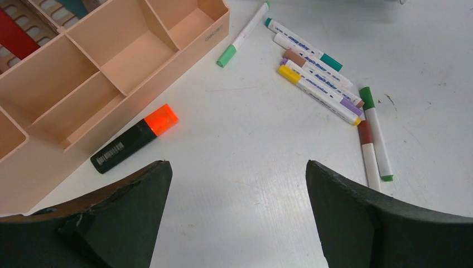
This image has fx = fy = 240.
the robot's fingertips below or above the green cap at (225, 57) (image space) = below
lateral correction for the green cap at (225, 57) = left
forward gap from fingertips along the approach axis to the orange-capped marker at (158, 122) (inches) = 4.3
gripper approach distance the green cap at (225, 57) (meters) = 0.198
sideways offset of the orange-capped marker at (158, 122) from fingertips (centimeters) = left: 9.3
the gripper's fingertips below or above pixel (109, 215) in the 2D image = above
